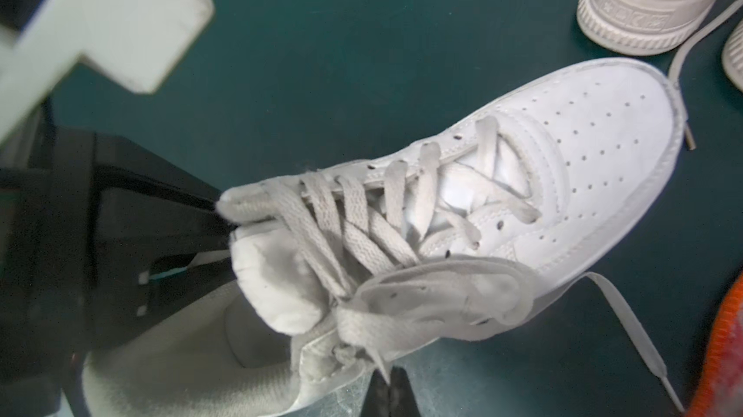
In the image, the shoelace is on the right.
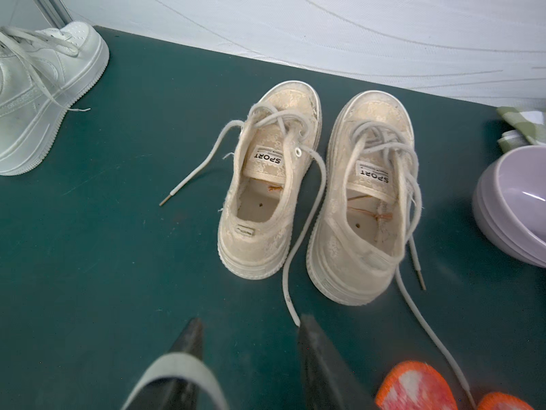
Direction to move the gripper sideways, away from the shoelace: right.
